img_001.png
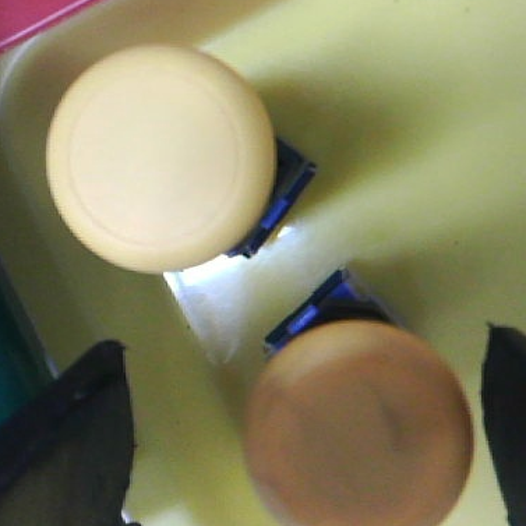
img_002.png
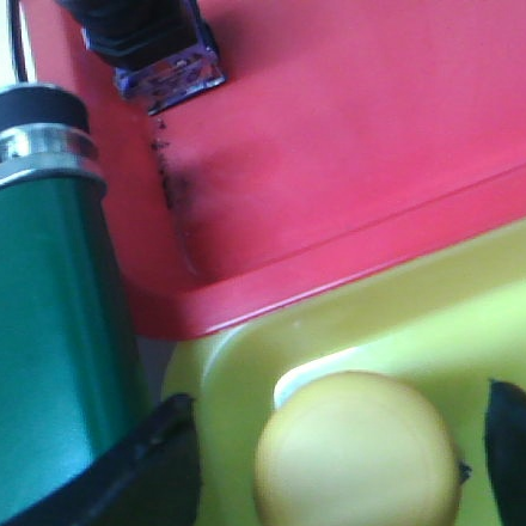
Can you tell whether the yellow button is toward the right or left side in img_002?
Right
